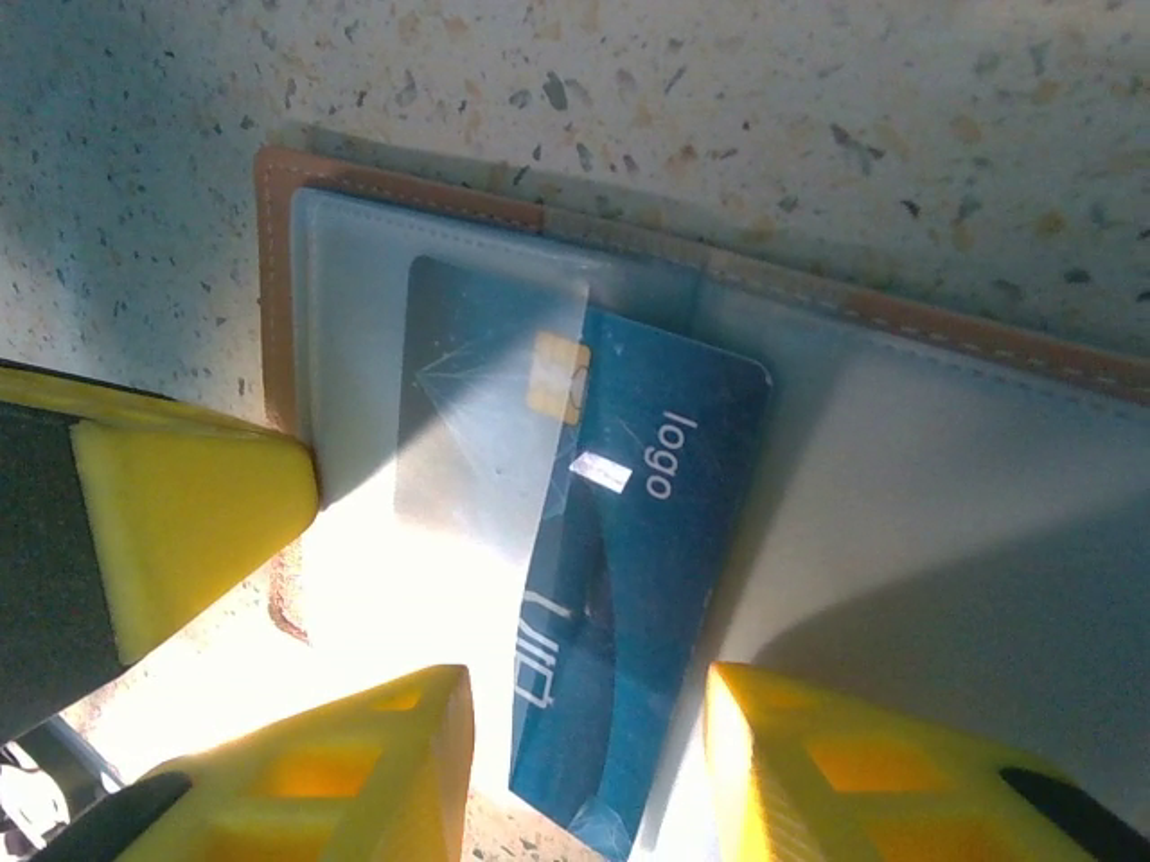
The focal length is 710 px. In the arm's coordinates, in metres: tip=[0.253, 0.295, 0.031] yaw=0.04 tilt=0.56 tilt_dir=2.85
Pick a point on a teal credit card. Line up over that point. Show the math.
Teal credit card: at (631, 593)
Spot straight below the gripper: (623, 661)
Offset right in the image ≈ 0.000 m
Offset up in the image ≈ 0.011 m
Image right, in the arm's axes = (cos(yaw), sin(yaw)) = (cos(0.04), sin(0.04)) = (0.999, 0.040)
Image up, in the arm's axes = (-sin(yaw), cos(yaw)) = (-0.040, 0.999)
Move = offset right · image right + offset up · image up = 0.000 · (0.999, 0.040) + 0.011 · (-0.040, 0.999) = (0.000, 0.011) m
Goal = tip + move = (0.253, 0.295) + (0.000, 0.011) = (0.253, 0.306) m
Distance to move = √(0.000² + 0.011²) = 0.011 m
Lined up already (within 0.02 m)? 0.011 < 0.02, so yes
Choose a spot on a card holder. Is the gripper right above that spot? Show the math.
Card holder: at (933, 541)
Spot straight below the gripper: (623, 661)
Offset right in the image ≈ 0.036 m
Offset up in the image ≈ 0.023 m
Image right, in the arm's axes = (cos(yaw), sin(yaw)) = (cos(0.04), sin(0.04)) = (0.999, 0.040)
Image up, in the arm's axes = (-sin(yaw), cos(yaw)) = (-0.040, 0.999)
Move = offset right · image right + offset up · image up = 0.036 · (0.999, 0.040) + 0.023 · (-0.040, 0.999) = (0.035, 0.024) m
Goal = tip + move = (0.253, 0.295) + (0.035, 0.024) = (0.288, 0.319) m
Distance to move = √(0.035² + 0.024²) = 0.042 m
Lined up (within 0.02 m)? 0.042 ≥ 0.02, so no
